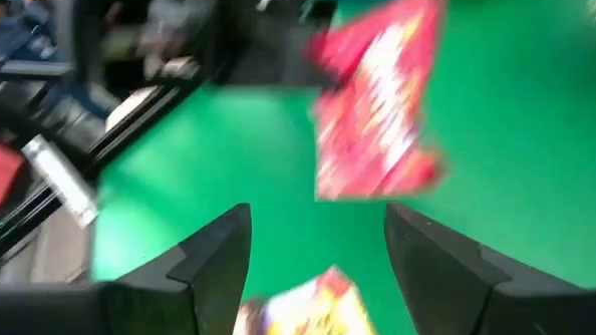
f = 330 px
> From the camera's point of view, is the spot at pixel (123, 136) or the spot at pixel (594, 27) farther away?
the spot at pixel (123, 136)
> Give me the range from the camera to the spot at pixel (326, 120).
165 mm
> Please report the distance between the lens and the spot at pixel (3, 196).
2527 mm
